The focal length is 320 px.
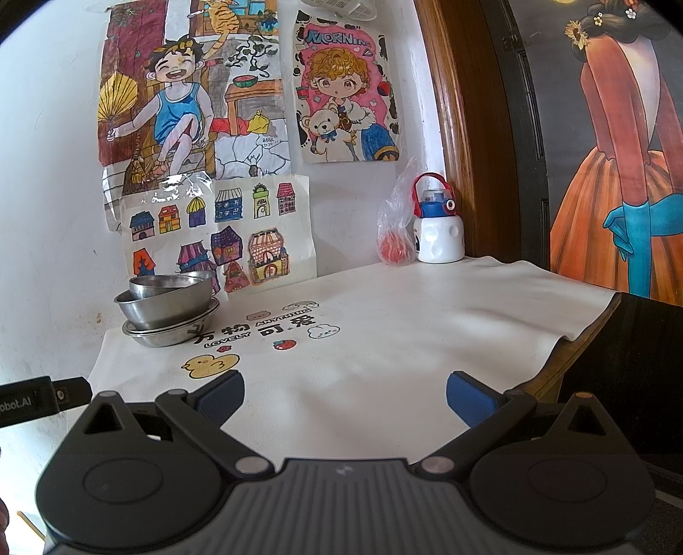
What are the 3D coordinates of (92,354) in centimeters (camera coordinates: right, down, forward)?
(-49.1, 11.2, 46.0)

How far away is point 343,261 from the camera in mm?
694

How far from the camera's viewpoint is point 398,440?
204 millimetres

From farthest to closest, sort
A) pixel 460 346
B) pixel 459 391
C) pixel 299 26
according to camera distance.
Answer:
1. pixel 299 26
2. pixel 460 346
3. pixel 459 391

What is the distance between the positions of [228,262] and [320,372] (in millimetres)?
358

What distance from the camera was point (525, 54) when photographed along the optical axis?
1.839ft

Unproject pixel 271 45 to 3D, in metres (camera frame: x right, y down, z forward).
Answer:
(-0.157, -0.527, 0.495)

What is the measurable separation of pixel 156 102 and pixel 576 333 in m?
0.741

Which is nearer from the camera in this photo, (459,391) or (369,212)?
(459,391)

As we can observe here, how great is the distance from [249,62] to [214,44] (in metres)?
0.089

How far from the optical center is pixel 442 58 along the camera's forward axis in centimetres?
57.3

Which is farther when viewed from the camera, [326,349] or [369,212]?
[369,212]

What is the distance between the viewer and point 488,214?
27.79 inches

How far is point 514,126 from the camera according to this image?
69.5 cm

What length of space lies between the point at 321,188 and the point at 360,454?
21.86 inches

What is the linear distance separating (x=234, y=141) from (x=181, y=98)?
143mm

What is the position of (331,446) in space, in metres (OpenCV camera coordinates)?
(-0.010, 0.104, 0.202)

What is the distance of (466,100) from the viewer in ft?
1.978

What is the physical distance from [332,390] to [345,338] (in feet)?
0.356

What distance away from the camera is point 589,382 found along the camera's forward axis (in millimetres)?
676

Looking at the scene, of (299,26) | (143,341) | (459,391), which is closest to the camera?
(459,391)

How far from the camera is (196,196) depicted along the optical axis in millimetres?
511

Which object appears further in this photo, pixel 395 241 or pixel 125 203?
pixel 395 241
